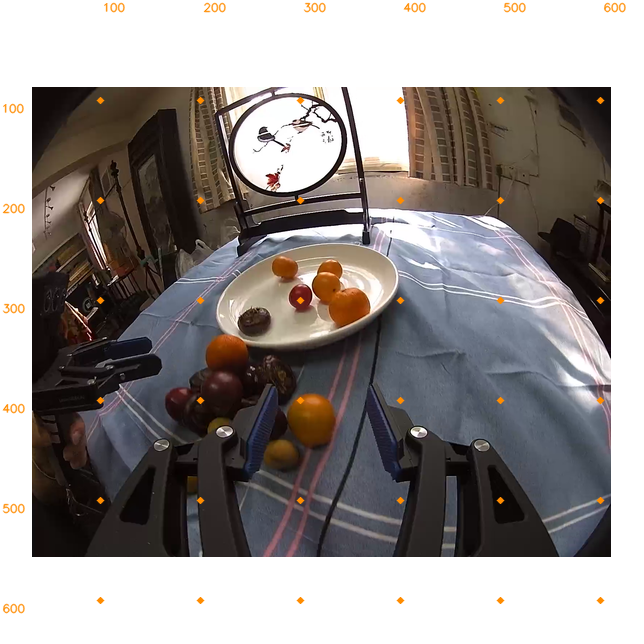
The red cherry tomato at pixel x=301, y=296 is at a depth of 28.6 centimeters.
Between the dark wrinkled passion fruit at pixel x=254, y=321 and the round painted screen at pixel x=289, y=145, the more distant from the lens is the round painted screen.
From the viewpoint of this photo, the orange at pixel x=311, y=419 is 15.0 centimeters away.
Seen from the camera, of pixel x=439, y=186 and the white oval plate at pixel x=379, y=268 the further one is pixel x=439, y=186.
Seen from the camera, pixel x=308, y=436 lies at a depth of 14.8 centimeters.
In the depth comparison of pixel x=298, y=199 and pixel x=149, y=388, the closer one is pixel x=149, y=388.
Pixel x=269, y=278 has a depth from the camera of 37.5 centimeters.
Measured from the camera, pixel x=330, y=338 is 20.9 centimeters away.
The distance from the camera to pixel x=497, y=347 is 19.2 centimeters.
